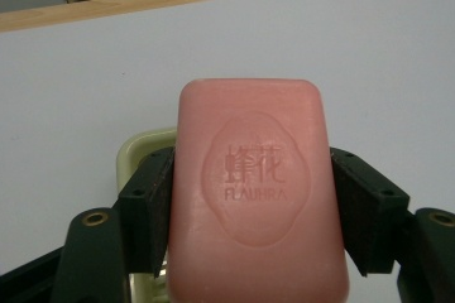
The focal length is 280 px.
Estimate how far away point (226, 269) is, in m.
0.066
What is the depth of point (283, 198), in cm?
7.1
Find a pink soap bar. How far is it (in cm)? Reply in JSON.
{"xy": [255, 251], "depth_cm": 6.7}
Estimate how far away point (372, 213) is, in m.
0.065
